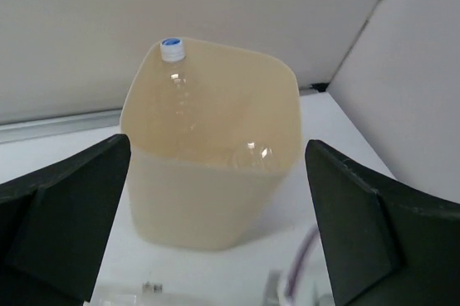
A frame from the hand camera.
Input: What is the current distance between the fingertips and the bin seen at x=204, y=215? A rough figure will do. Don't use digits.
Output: twelve inches
